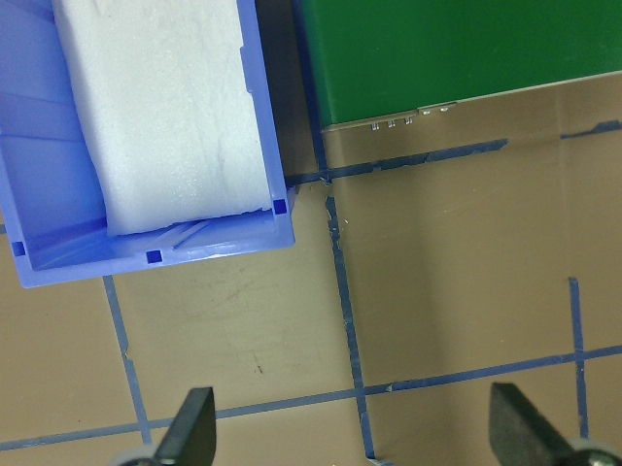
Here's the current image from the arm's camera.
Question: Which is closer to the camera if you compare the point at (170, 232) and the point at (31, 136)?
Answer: the point at (31, 136)

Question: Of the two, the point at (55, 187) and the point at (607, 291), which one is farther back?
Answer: the point at (607, 291)

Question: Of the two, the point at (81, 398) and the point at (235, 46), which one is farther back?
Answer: the point at (81, 398)

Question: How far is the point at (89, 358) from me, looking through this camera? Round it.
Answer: 49 cm

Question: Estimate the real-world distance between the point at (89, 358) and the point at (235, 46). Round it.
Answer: 36 cm

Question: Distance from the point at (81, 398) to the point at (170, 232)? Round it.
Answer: 24 cm

